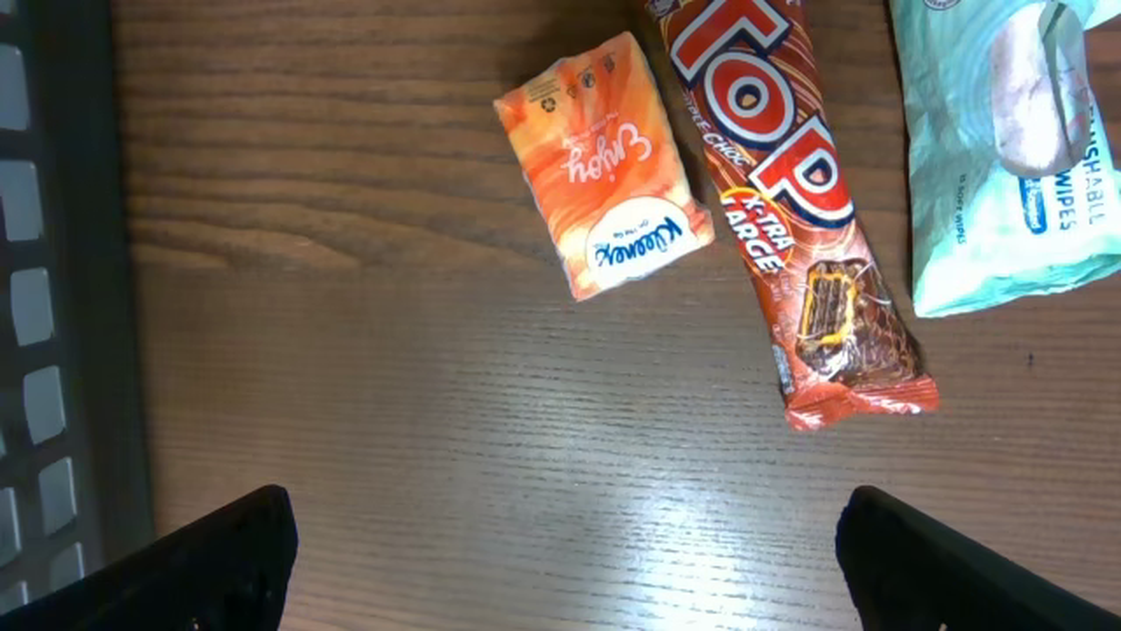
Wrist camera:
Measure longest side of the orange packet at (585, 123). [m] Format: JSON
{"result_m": 0.075}

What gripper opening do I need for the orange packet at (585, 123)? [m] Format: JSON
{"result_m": 0.048}

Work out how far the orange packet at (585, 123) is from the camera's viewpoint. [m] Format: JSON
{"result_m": 0.183}

